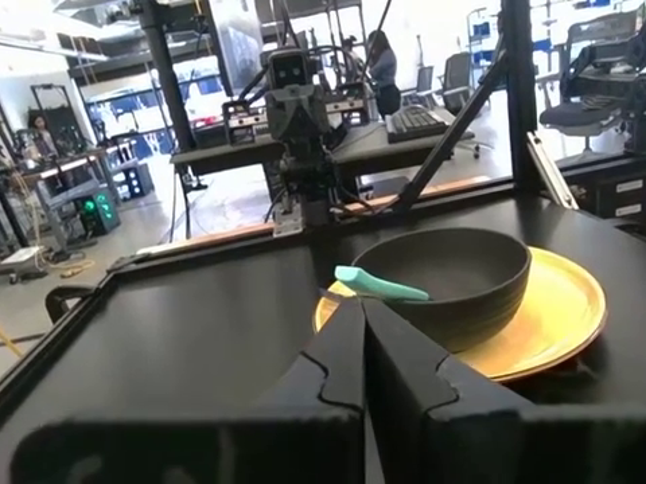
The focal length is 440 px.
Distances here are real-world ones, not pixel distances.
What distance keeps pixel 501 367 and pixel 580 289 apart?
0.134 m

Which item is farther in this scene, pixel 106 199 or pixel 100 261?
pixel 106 199

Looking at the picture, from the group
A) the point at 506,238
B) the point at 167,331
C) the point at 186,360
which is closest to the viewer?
the point at 506,238

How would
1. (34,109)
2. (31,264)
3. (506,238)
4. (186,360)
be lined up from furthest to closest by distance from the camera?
1. (34,109)
2. (31,264)
3. (186,360)
4. (506,238)

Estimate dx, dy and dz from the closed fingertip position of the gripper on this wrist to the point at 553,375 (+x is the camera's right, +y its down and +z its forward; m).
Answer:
(0.167, 0.083, 0.222)

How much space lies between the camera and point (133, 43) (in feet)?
16.761

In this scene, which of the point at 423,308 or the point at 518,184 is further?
the point at 518,184

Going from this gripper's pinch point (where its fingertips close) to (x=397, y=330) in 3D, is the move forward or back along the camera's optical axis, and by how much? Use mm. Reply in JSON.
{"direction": "back", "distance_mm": 24}

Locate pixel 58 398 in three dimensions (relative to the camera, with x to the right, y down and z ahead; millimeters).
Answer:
(-275, 163, 448)

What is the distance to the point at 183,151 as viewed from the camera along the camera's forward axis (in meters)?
1.180

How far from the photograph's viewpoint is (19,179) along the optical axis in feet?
12.432

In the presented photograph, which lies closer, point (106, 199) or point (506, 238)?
point (506, 238)

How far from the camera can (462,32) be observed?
454.3cm

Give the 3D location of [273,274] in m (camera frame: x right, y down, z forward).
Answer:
(-0.071, 0.048, 0.633)

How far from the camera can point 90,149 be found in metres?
4.853

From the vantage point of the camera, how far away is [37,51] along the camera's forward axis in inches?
188.30

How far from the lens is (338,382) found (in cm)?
6.4

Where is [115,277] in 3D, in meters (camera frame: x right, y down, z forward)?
(-0.350, 0.060, 0.729)

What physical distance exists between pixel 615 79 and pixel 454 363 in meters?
0.894

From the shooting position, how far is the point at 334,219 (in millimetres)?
760

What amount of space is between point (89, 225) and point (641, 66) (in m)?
4.912

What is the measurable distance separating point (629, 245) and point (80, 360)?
652mm

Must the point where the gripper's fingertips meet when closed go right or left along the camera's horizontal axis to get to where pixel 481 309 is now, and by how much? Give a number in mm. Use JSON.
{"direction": "right", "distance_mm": 101}

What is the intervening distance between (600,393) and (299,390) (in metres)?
0.327

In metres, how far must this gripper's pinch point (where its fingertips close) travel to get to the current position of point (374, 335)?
0.026

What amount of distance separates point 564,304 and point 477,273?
0.078 meters

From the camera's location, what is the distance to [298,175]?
0.699 meters
